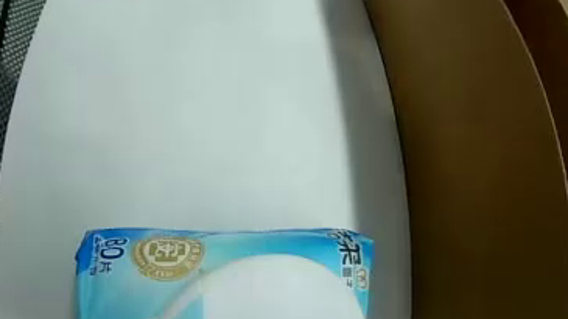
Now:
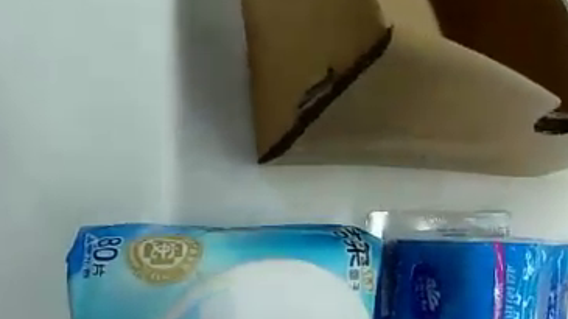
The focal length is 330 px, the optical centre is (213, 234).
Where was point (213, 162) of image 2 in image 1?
out of view
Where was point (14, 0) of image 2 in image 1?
[161, 166]
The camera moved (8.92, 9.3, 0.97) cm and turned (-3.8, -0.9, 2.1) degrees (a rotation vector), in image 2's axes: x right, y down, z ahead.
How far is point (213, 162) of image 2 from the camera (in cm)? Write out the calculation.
Same point in image 1: out of view, so can't triangulate
Estimated depth ≈ 12.8 cm
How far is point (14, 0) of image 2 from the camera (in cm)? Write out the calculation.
Same point in image 1: (161, 166)
Lens distortion: too large to triangulate
Estimated depth ≈ 12.2 cm
